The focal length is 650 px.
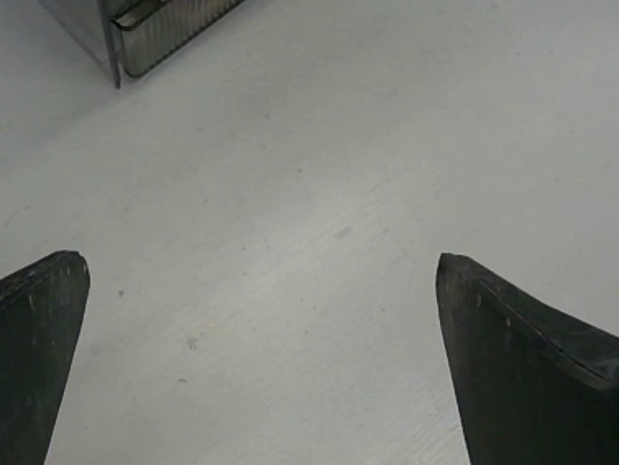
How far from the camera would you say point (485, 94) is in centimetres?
40.8

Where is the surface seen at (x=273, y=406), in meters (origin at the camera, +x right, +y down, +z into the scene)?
(-0.018, 0.087, 0.328)

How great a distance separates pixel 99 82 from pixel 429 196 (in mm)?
203

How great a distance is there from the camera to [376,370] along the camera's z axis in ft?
1.13

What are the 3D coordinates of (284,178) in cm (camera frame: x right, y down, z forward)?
(-1.4, -3.1, 36.7)

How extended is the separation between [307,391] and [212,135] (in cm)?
15.1

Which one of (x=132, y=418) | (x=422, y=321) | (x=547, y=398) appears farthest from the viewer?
(x=422, y=321)

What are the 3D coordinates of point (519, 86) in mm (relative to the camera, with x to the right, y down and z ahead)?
(135, -94, 415)

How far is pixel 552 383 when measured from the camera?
8.8cm

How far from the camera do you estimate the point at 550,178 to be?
1.303ft

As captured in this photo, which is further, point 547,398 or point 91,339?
point 91,339

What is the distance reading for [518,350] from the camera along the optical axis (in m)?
0.10

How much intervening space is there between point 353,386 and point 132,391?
0.367 ft

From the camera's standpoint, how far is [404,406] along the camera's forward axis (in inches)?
13.39

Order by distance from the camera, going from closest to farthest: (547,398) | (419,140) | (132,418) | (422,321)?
1. (547,398)
2. (132,418)
3. (422,321)
4. (419,140)

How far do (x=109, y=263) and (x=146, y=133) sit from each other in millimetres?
78

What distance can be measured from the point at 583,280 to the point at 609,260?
0.02 m

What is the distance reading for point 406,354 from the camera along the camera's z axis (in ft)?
1.14

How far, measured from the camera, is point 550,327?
0.10 m

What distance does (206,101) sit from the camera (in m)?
0.37

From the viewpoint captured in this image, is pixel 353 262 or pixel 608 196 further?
pixel 608 196

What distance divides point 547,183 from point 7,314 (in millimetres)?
350

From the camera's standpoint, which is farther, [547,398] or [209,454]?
[209,454]
